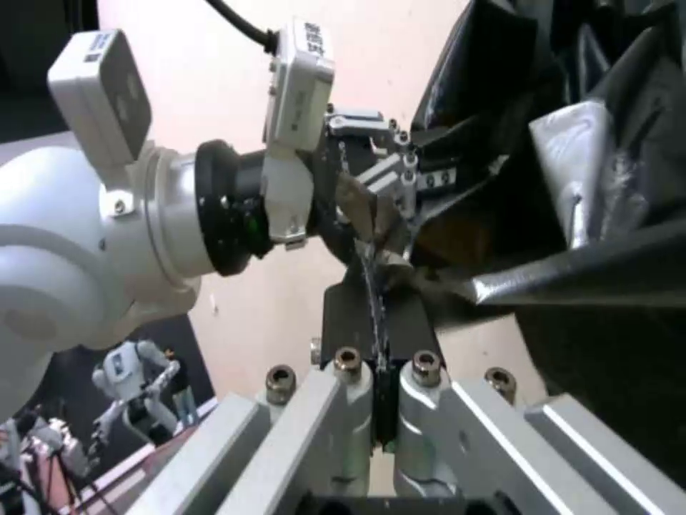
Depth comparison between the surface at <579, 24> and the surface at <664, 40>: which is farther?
surface at <579, 24>
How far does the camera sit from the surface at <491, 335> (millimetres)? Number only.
464
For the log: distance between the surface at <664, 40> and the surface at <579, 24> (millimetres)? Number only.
52
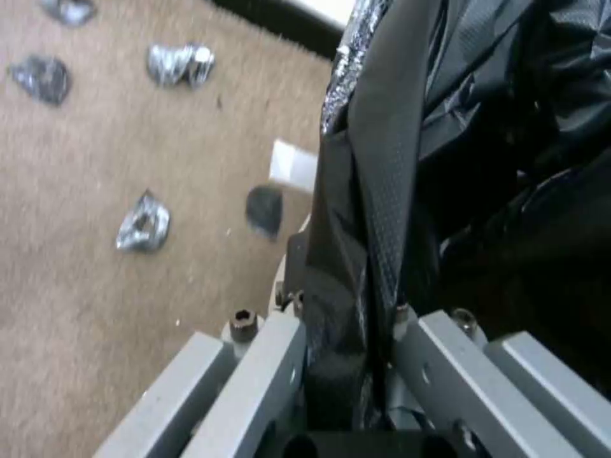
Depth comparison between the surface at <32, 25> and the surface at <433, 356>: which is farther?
surface at <32, 25>
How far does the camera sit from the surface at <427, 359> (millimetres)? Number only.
86
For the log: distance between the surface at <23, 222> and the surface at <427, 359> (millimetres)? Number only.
439
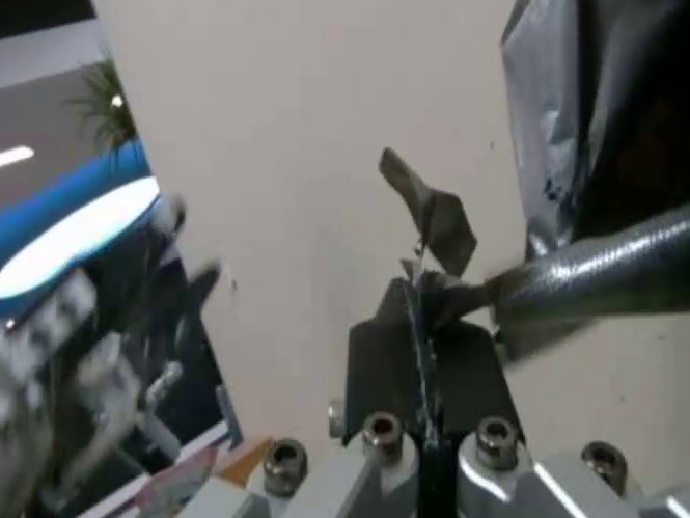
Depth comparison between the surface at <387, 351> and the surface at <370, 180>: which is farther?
surface at <370, 180>
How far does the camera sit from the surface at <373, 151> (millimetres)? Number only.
693
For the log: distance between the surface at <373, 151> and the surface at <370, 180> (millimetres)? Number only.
36
